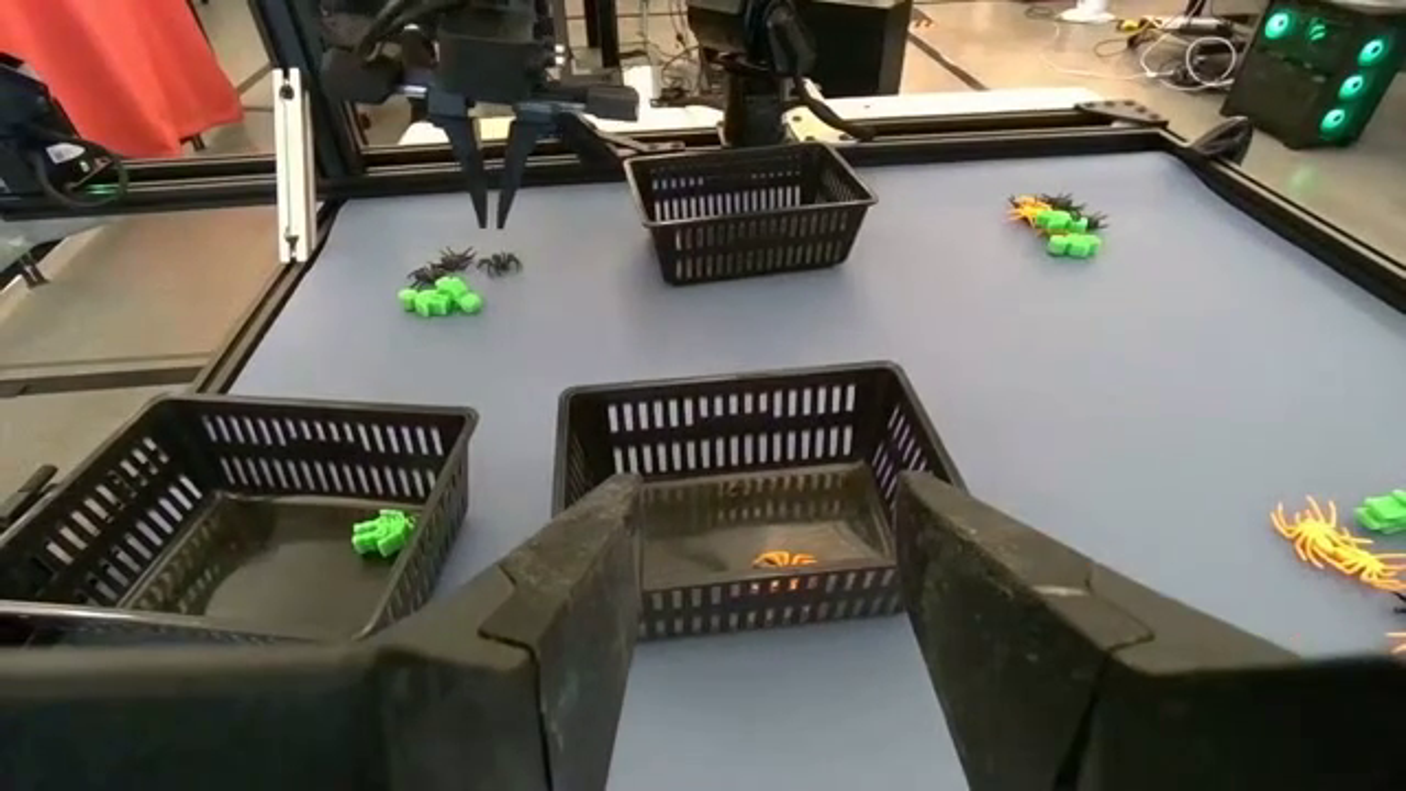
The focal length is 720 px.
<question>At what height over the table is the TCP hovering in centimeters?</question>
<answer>The drop is 17 centimetres.</answer>
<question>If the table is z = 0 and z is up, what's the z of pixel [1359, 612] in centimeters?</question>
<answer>It's 0 centimetres up.</answer>
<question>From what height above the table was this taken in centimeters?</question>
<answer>It's 26 centimetres up.</answer>
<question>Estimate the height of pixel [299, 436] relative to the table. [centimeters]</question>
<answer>It's 4 centimetres up.</answer>
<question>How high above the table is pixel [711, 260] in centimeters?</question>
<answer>Its height is 2 centimetres.</answer>
